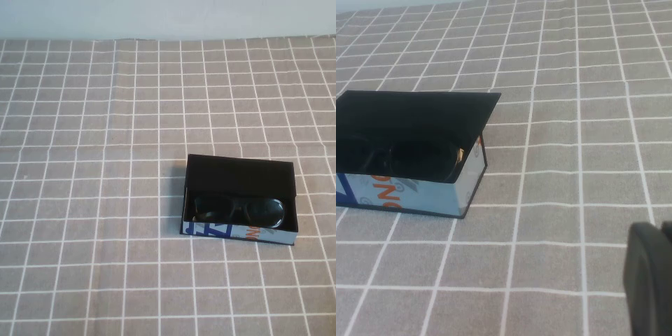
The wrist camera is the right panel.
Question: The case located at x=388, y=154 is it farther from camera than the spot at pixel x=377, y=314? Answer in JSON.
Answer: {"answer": true}

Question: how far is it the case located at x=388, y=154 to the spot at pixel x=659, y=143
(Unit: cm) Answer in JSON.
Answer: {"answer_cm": 23}

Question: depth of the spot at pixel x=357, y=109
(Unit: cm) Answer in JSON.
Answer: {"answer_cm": 40}

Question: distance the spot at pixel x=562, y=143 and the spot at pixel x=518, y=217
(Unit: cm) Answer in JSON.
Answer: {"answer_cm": 10}

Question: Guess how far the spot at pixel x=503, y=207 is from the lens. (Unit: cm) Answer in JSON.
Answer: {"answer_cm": 33}

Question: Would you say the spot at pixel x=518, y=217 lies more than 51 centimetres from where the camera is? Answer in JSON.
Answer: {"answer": false}

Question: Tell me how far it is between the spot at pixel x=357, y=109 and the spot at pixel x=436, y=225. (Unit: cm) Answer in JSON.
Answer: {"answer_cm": 15}

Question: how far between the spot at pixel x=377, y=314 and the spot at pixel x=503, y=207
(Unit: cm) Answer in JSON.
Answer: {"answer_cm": 12}

